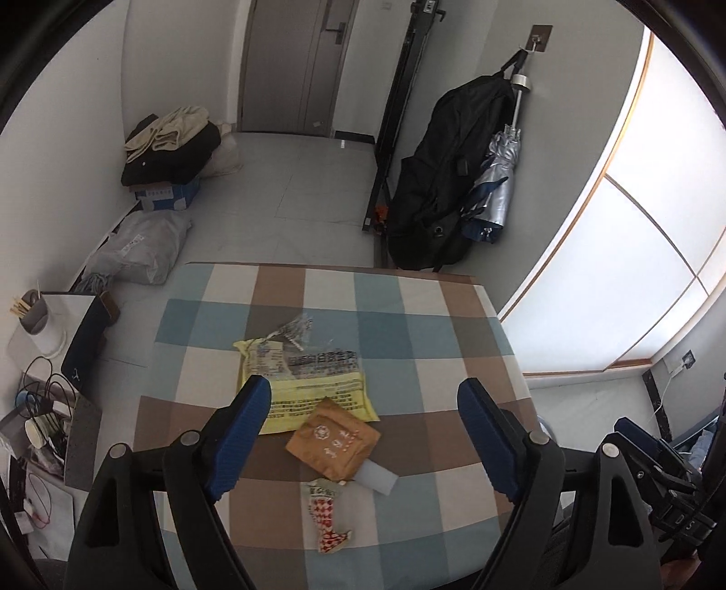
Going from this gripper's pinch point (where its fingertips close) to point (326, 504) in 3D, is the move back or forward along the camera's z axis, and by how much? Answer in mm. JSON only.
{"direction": "forward", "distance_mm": 51}

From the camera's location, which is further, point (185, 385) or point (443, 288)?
point (443, 288)

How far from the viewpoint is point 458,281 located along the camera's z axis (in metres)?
0.41

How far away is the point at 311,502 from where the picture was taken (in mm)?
189

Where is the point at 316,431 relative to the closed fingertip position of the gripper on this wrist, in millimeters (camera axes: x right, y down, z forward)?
(-39, 69, 92)

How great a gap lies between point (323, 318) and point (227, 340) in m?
0.11

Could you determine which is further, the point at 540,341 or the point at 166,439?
the point at 540,341

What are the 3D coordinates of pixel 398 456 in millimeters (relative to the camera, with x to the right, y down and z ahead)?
(34, 137, 236)

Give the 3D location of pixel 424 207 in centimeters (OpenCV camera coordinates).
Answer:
(11.9, -19.8, 50.6)

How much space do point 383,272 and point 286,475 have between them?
28.4cm

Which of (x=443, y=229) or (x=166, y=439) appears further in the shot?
(x=443, y=229)

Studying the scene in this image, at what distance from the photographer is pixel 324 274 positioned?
1.184ft

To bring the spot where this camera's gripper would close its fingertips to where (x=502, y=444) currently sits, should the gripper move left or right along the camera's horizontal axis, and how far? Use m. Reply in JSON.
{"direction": "right", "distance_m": 0.042}

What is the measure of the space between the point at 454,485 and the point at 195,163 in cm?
127.8

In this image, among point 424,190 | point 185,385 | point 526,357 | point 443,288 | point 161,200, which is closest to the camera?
point 185,385

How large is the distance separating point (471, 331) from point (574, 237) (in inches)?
9.23

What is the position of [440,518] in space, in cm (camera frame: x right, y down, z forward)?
(7.2, 19.3, 19.9)

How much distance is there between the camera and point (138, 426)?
0.19m

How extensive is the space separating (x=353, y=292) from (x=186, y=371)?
0.716 feet

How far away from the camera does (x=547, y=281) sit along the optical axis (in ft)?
1.34

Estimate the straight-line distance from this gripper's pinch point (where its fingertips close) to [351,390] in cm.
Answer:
13.6

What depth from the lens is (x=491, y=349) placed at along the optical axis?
337mm

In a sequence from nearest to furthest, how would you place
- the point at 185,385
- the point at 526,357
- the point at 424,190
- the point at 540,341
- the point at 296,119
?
the point at 185,385 → the point at 424,190 → the point at 540,341 → the point at 526,357 → the point at 296,119

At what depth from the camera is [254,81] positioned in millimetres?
1602

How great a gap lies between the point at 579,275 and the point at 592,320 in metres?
0.22

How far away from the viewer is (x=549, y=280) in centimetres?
40.9

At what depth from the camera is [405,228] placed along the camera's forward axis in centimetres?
54.9
